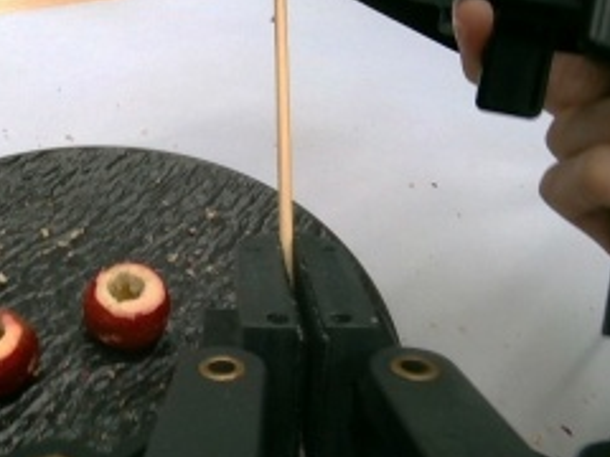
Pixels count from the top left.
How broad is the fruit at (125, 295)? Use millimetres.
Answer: 29 mm
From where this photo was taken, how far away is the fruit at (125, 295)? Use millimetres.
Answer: 200 mm
